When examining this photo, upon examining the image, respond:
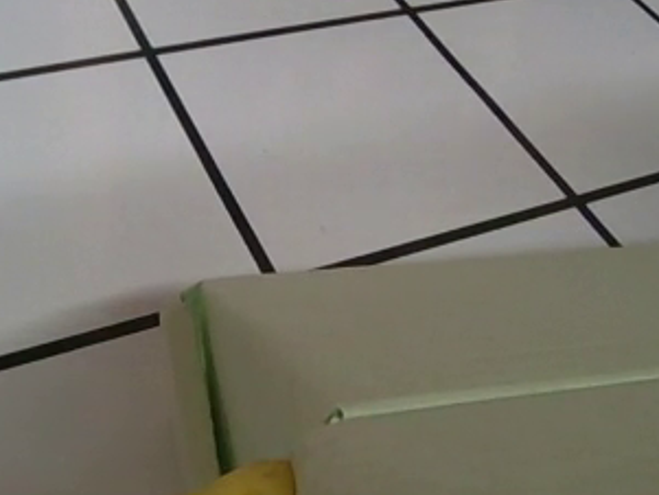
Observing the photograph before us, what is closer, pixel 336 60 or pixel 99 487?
pixel 99 487

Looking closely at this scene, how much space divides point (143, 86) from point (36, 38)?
4.1 centimetres

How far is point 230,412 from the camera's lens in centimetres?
17.6

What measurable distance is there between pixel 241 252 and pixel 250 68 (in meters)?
0.08

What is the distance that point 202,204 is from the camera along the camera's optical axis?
0.24 metres

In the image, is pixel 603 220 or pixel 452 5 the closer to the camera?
pixel 603 220

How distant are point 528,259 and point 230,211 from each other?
0.274ft

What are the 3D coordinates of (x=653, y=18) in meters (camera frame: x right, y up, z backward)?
(0.127, 0.090, -0.343)

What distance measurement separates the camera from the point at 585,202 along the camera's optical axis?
0.867ft

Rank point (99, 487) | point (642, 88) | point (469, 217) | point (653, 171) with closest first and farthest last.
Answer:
point (99, 487) < point (469, 217) < point (653, 171) < point (642, 88)

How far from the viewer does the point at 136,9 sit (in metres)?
0.29

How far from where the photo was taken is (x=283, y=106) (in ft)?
0.88

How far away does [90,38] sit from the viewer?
0.902 feet

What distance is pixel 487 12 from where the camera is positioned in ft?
1.07

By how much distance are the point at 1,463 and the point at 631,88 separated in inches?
9.43

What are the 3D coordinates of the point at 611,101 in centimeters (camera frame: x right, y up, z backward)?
(9.7, 5.0, -30.1)

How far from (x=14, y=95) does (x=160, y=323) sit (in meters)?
0.09

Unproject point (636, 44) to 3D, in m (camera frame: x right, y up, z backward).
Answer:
(0.115, 0.077, -0.328)

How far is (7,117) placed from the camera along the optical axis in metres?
0.24

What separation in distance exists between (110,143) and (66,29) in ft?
0.18

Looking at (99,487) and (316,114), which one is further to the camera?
(316,114)

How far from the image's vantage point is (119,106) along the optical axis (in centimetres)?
25.6

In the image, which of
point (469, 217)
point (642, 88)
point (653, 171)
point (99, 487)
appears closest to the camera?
point (99, 487)
